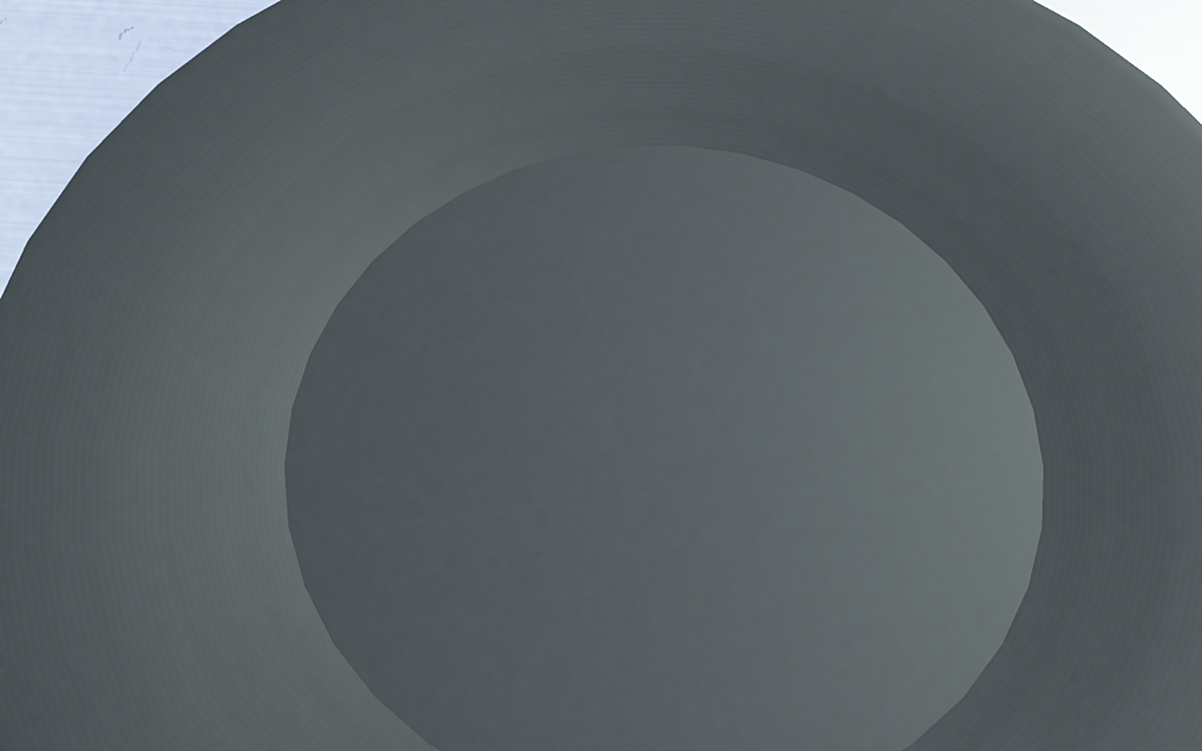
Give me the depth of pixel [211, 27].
0.266 m
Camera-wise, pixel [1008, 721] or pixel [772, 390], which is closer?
pixel [1008, 721]
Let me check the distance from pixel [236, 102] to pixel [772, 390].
0.100 m
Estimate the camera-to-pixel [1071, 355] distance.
0.221 m
